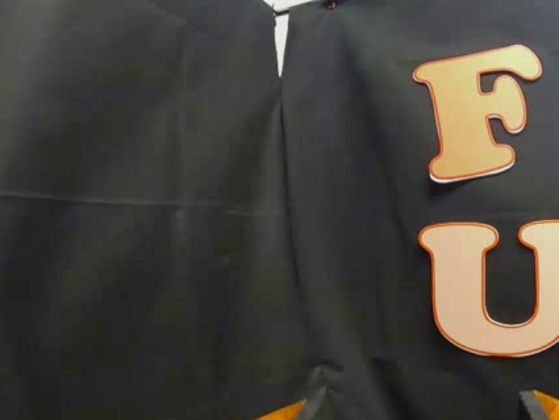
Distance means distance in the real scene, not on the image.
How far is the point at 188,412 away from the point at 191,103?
2.024 ft

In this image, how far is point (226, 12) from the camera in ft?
2.908

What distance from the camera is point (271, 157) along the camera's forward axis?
0.972 m

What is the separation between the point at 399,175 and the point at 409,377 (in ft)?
1.757

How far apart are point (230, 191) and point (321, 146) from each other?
0.944 ft

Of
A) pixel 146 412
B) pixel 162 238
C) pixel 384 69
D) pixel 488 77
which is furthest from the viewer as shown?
pixel 384 69

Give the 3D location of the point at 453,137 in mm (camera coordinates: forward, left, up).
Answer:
(840, -369, 182)

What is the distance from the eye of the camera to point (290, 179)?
993 mm

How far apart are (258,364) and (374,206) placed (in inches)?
18.65

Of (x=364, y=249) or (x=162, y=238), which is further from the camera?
(x=364, y=249)

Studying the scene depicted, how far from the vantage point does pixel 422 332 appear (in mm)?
864

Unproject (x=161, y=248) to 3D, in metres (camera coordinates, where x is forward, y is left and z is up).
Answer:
(0.671, 0.197, -0.068)

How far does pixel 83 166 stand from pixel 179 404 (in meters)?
0.434

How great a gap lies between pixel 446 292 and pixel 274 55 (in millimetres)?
792

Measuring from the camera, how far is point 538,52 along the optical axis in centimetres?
75.2

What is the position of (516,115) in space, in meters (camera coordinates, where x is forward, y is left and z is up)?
(0.764, -0.488, 0.236)

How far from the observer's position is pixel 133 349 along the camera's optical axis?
1.908 ft

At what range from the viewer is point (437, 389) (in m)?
0.833

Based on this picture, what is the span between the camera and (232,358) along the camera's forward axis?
0.738 m

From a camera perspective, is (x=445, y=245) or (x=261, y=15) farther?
(x=261, y=15)

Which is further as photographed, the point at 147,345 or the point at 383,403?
the point at 383,403

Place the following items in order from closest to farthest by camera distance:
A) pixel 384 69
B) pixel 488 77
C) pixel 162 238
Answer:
1. pixel 162 238
2. pixel 488 77
3. pixel 384 69

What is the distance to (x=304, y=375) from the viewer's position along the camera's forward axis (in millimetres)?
883
